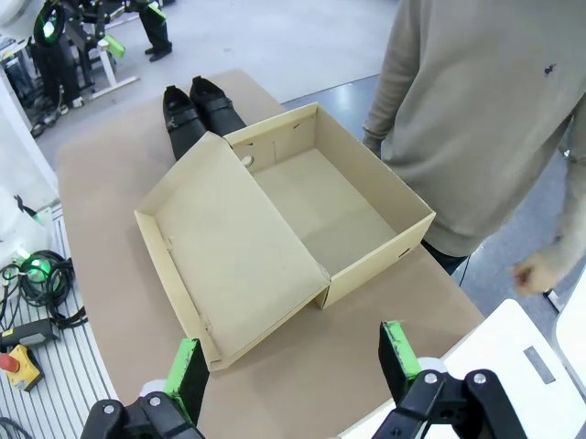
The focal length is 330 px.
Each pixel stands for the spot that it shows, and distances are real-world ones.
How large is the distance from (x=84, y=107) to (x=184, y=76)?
87.1cm

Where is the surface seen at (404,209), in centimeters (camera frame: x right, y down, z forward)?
(19.8, -3.4, 54.7)

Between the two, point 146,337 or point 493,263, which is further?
point 493,263

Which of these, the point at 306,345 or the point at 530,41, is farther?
the point at 306,345

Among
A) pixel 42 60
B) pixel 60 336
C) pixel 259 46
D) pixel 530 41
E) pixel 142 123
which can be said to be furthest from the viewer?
pixel 259 46

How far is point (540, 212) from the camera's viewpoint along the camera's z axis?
1388mm

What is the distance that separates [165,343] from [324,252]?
0.308 meters

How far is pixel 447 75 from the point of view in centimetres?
40.8

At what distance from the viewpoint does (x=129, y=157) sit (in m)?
0.758

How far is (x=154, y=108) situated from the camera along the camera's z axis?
0.861 meters

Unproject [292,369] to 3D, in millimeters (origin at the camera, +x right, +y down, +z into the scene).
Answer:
(6, 206, 465)

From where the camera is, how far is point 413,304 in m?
0.507

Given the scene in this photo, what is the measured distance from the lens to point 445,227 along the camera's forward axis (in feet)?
1.907

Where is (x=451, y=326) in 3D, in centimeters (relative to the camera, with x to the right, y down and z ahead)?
(26.8, 15.8, 48.8)

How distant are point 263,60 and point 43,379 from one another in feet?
7.843

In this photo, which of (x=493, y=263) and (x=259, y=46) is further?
(x=259, y=46)

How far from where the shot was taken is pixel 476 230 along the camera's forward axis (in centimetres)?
54.4

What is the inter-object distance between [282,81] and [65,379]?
6.833 feet

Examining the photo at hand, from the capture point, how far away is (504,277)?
48.18 inches

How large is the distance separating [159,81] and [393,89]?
221.9 centimetres

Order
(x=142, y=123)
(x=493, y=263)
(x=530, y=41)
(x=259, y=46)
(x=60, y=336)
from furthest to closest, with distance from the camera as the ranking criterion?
1. (x=259, y=46)
2. (x=493, y=263)
3. (x=142, y=123)
4. (x=60, y=336)
5. (x=530, y=41)

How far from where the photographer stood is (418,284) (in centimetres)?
52.4

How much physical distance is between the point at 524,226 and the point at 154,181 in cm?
160.1
